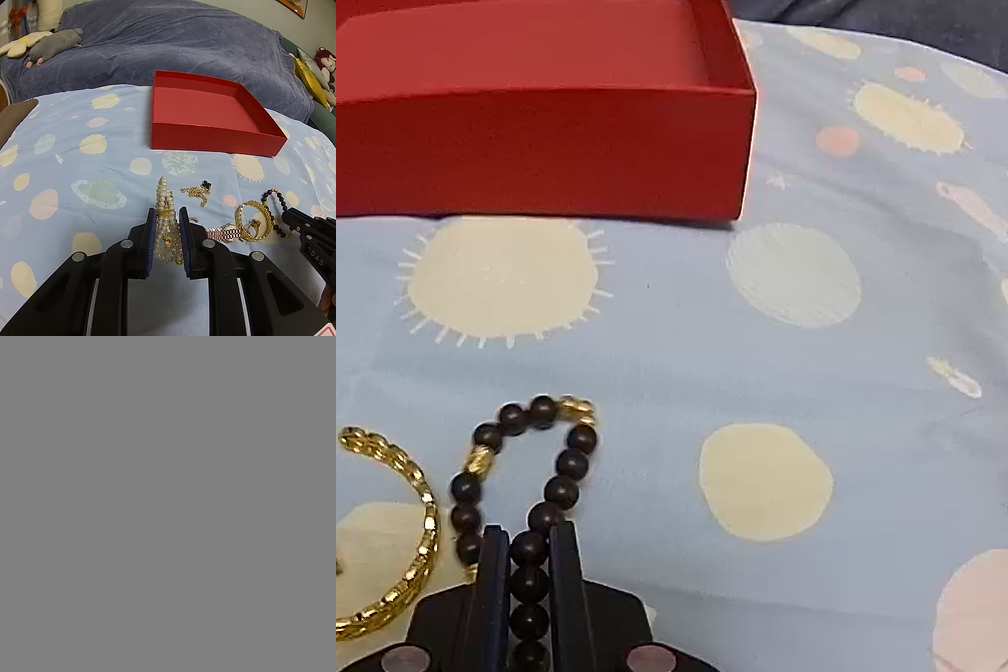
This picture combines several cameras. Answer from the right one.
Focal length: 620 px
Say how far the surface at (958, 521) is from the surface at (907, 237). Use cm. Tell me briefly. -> Measured point to point, the surface at (958, 521) and the surface at (907, 237) are 11.3cm apart.
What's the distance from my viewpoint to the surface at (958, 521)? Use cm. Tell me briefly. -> The depth of the surface at (958, 521) is 14.9cm.
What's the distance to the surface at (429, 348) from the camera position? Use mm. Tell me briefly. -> The surface at (429, 348) appears at a camera distance of 167mm.
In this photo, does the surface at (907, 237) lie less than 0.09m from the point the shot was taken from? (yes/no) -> no
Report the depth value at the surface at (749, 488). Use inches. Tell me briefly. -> Relative to the camera, the surface at (749, 488) sits at a depth of 5.9in.
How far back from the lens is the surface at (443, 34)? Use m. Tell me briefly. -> The range from the camera to the surface at (443, 34) is 0.315m.
